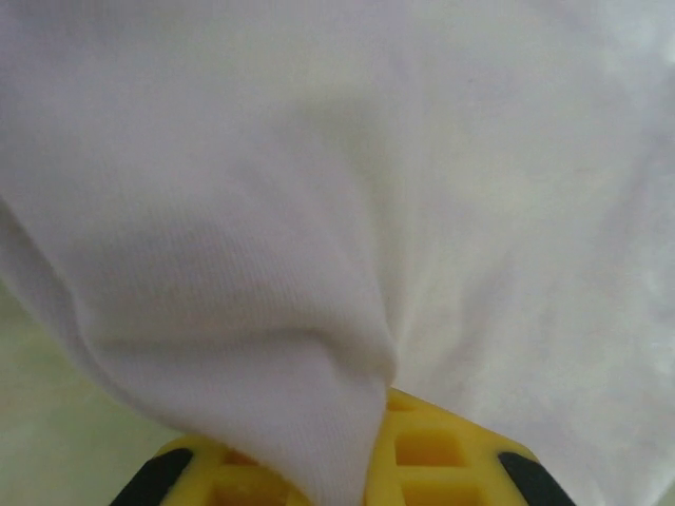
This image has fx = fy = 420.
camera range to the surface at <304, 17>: 14.7 cm.
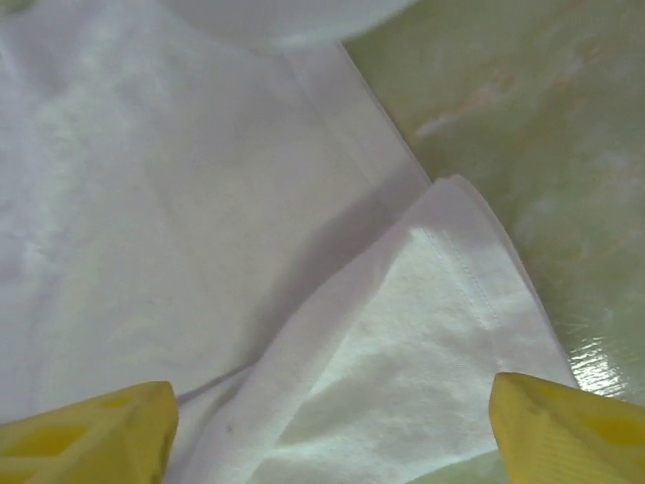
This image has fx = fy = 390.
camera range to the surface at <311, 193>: 17.9 cm.
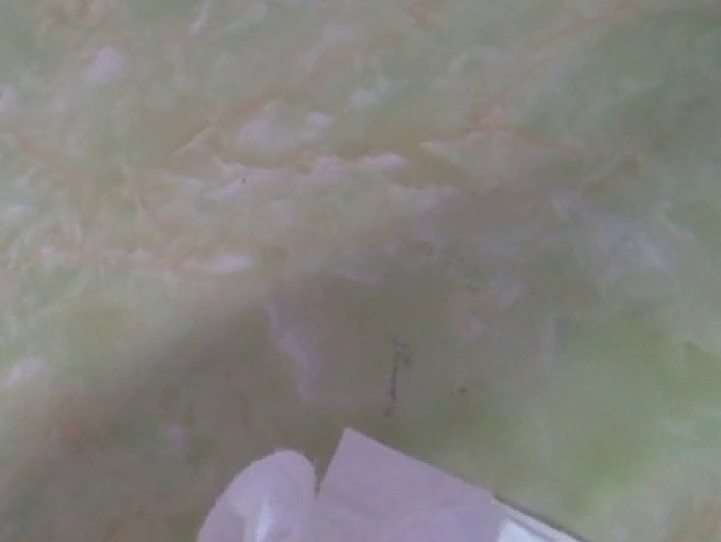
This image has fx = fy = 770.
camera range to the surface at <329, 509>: 24.8 cm.
